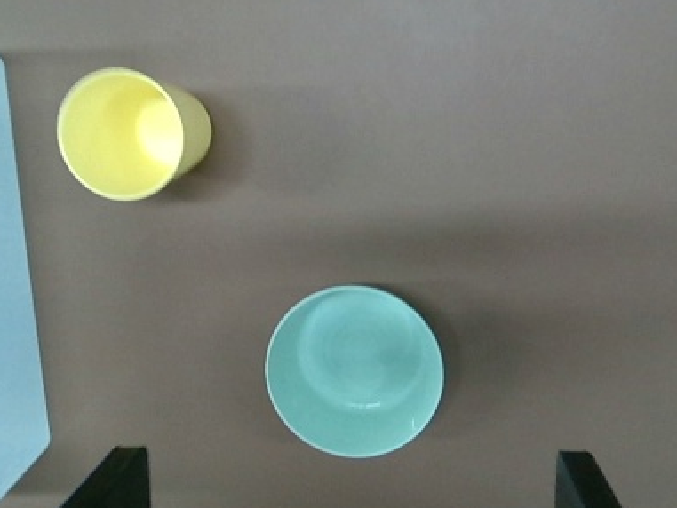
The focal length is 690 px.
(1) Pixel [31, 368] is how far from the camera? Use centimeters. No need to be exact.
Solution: around 54 cm
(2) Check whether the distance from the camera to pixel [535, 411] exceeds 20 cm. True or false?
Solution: true
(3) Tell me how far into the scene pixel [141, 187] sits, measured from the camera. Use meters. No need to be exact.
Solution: around 0.44 m
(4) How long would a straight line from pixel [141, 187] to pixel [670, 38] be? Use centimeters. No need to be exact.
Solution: around 36 cm
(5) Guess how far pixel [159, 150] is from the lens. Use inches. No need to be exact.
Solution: around 20 in
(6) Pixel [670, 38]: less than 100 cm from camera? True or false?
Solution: true
